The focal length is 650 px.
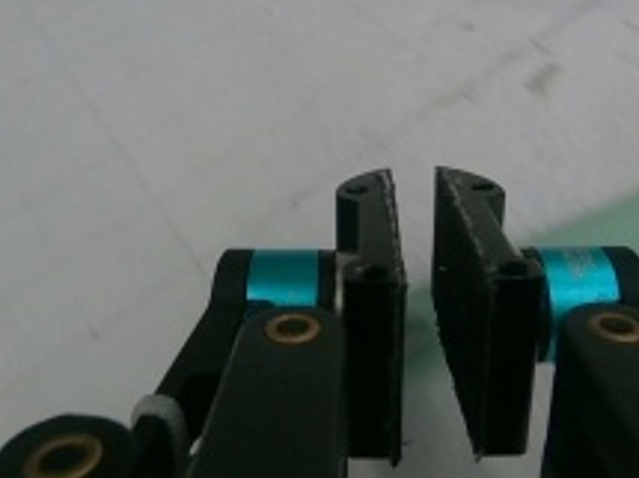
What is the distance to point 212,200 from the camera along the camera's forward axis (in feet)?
0.46

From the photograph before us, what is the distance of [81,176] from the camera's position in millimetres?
150

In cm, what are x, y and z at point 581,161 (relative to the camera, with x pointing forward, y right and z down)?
(13.2, 5.5, -1.6)

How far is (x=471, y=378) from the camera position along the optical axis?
0.08 m

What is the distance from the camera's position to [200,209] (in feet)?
0.46

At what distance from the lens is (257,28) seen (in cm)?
16.8

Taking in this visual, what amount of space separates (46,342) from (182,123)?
0.190ft

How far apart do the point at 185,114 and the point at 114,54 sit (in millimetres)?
32

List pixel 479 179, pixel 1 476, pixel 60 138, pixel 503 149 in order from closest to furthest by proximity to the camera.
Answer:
1. pixel 1 476
2. pixel 479 179
3. pixel 503 149
4. pixel 60 138

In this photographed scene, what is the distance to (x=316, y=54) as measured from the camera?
0.16 metres

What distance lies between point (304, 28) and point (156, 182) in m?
0.06

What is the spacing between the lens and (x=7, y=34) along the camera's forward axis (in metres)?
0.18

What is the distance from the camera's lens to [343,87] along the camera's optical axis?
6.02 inches

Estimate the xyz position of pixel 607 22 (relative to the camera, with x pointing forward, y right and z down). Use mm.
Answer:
(152, 70, -53)

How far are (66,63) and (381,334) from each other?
0.443ft

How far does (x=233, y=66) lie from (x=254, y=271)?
0.09 meters

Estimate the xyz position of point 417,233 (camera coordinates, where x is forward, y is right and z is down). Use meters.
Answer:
(0.117, 0.018, -0.001)

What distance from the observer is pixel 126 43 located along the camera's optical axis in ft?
0.57

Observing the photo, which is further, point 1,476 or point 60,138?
point 60,138

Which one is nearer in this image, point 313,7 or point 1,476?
point 1,476

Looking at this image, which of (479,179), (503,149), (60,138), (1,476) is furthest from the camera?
(60,138)

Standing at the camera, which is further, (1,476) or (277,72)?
(277,72)

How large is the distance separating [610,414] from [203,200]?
10.1cm
